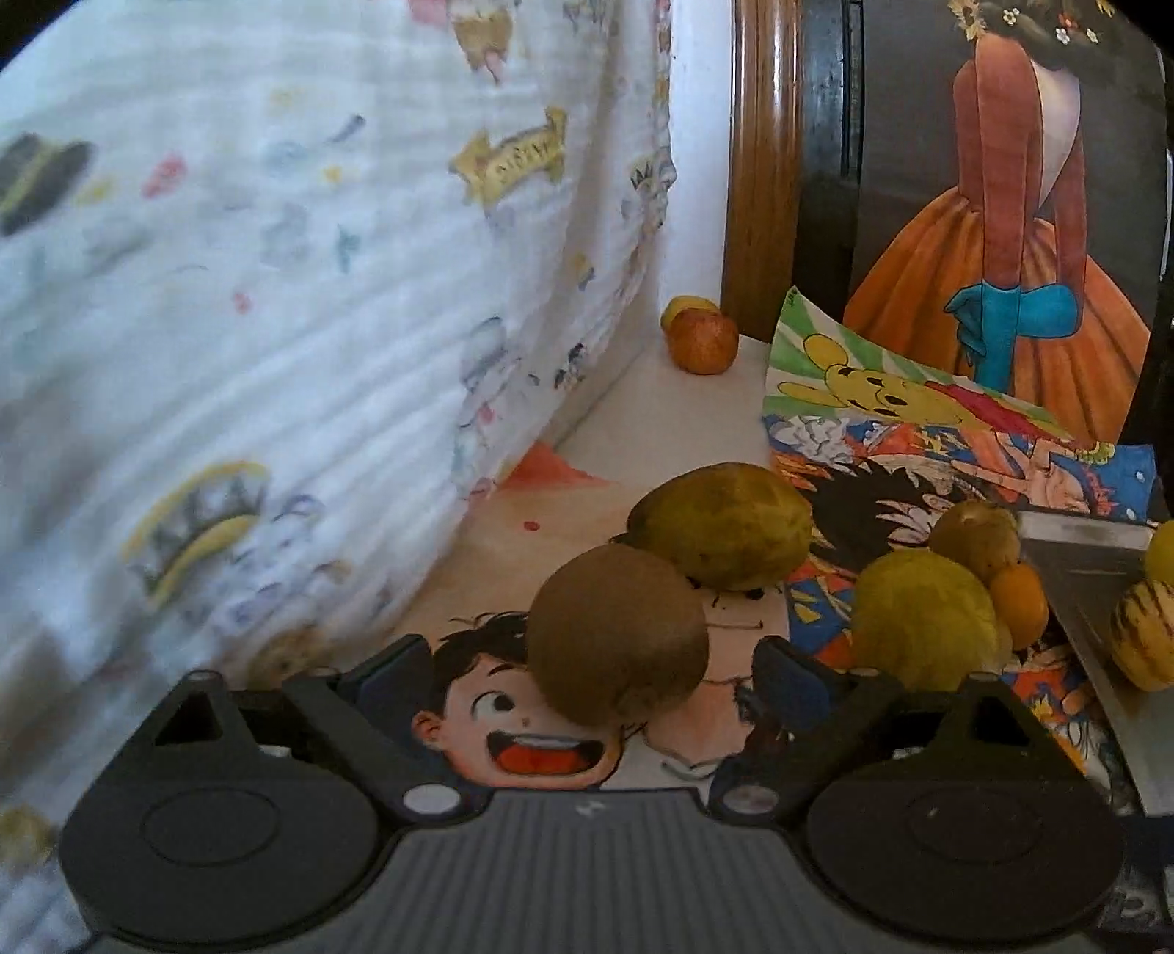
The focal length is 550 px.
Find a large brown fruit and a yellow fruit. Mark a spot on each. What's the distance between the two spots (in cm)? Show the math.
Large brown fruit: pixel (617, 637), depth ≈ 13.7 cm
Yellow fruit: pixel (731, 525), depth ≈ 19.7 cm
Offset across the image ≈ 5.3 cm
Depth offset = 19.7 − 13.7 = 6.0 cm
Total distance = √(offset across the image² + depth offset²) = √(5.3² + 6.0²) = 8.0 cm
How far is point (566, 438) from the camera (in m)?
0.34
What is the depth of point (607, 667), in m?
0.14
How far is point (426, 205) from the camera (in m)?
0.11
